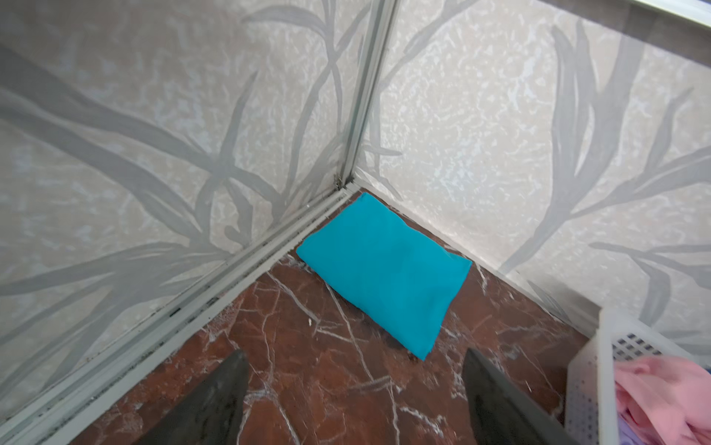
> between point <599, 414> and the wall panels at <480, 115> which is further from camera
the wall panels at <480, 115>
> I'd like the distance from the camera to the teal t-shirt at <380, 270>. Use m.
approx. 0.395 m
> Which one is closer to the lens, point <437, 194> or point <172, 292>, in this image?
point <172, 292>
> Based on this photo, what's the distance between the teal t-shirt at <380, 270> and point <334, 343>? Use m.
approx. 0.123 m
> Could you work out the distance between the wall panels at <480, 115> and point <437, 194>? Use m.
approx. 0.158 m
> How much distance separates the camera from point <639, 171>? Use m.
approx. 0.333 m
> Determine the distance from point <639, 171> to point <277, 273>. Use m.
approx. 0.519 m
> Please report the distance between the lens and point <297, 323>. Use m.
approx. 0.337 m
